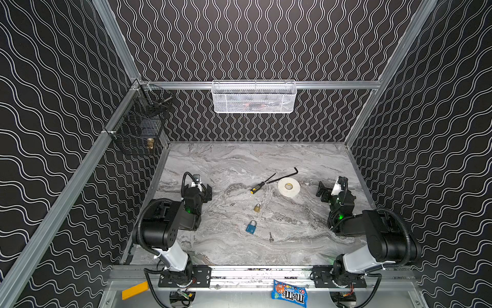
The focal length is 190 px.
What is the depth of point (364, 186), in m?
1.076
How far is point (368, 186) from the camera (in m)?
1.077
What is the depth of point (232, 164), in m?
1.116
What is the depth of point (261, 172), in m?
1.080
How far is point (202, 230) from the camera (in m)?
0.876
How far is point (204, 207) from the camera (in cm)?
94.9
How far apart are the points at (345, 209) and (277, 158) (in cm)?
52.0
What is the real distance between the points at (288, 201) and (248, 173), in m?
0.269
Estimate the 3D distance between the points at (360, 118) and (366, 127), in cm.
5.6
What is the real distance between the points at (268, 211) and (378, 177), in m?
0.590
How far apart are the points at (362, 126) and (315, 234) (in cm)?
69.9
